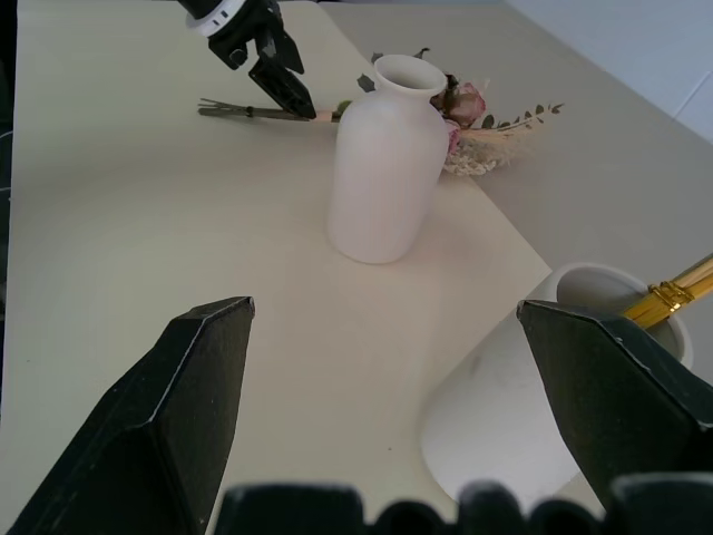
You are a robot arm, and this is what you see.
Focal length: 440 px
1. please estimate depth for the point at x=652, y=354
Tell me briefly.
Approximately 6.8 centimetres.
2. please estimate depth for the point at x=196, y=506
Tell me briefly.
Approximately 6.7 centimetres.
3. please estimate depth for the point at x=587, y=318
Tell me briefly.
Approximately 7.8 centimetres.
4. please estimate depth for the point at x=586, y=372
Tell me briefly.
Approximately 7.7 centimetres.
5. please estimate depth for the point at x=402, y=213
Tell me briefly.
Approximately 31.6 centimetres.
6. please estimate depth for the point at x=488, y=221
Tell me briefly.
Approximately 41.6 centimetres.
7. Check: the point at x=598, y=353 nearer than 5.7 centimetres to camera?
nope
